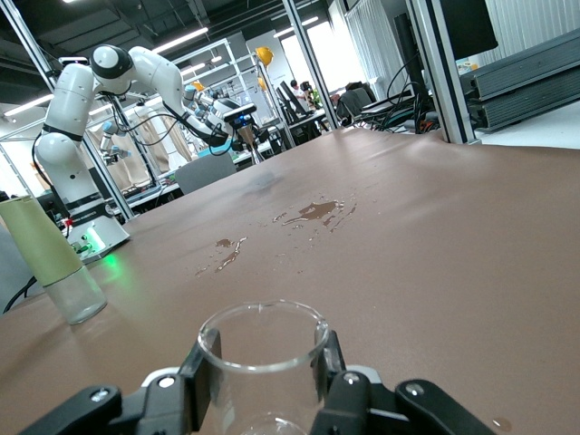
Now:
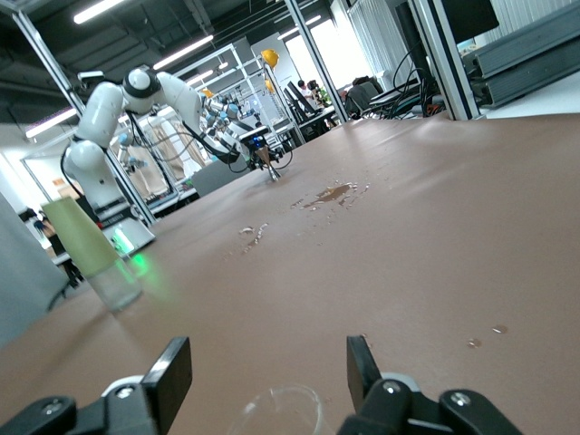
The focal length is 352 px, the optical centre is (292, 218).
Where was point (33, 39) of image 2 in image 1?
[12, 16]
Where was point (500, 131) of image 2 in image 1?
[497, 161]
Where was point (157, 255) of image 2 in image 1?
[129, 258]
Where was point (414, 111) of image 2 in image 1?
[406, 125]
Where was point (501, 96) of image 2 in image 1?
[497, 120]
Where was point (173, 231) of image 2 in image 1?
[149, 231]
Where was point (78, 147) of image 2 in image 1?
[47, 137]
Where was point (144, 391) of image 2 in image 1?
on the gripper
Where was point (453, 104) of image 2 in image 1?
[448, 125]
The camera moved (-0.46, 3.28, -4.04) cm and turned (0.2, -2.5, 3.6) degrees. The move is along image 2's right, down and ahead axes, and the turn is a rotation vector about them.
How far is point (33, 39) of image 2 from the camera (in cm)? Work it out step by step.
Match in image 1: (12, 16)
Lens distortion: small
Without the rotation = (12, 16) rotated by (-0.2, 2.5, -3.6) degrees = (25, 41)
Shift in x = 25 - 33 = -8 px, too small to triangulate
Depth ~ 160.1 cm
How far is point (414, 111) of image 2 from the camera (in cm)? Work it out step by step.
Match in image 1: (406, 125)
Lens distortion: small
Without the rotation = (406, 125) rotated by (-0.2, 2.5, -3.6) degrees = (417, 117)
Shift in y = 117 - 111 = 6 px, too small to triangulate
Depth ~ 110.0 cm
